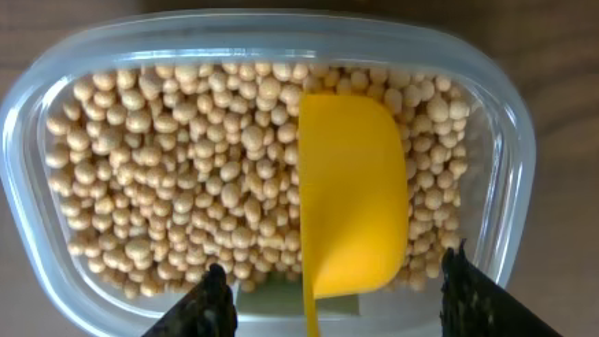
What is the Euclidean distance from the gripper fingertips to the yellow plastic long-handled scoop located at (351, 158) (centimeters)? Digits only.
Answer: 5
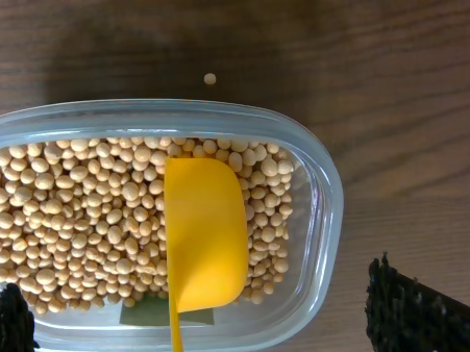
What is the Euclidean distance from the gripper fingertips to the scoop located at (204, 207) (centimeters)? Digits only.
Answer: 4
